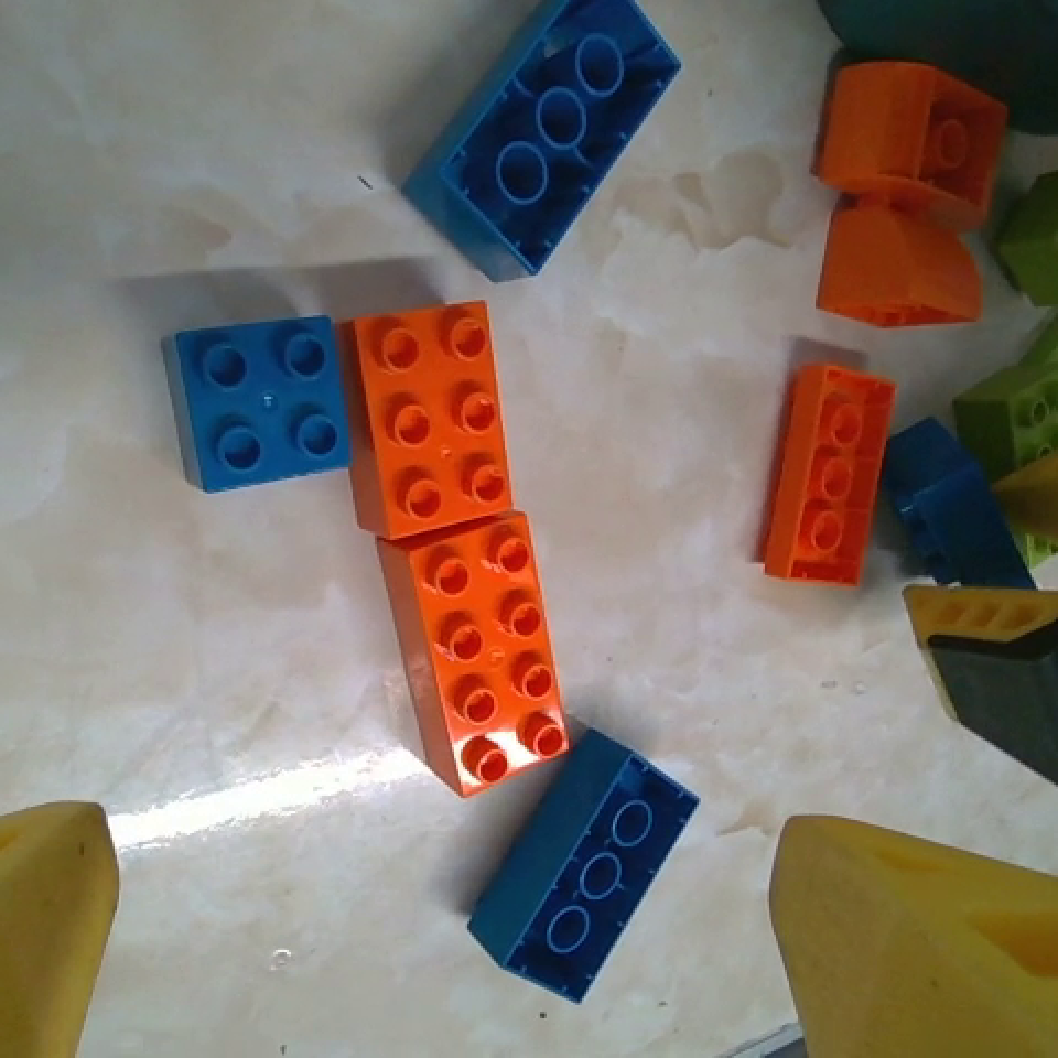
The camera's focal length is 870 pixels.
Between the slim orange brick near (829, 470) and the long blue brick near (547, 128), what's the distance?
About 5.4 inches

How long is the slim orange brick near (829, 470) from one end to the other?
About 2.5 inches

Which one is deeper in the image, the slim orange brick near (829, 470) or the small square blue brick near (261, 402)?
The slim orange brick

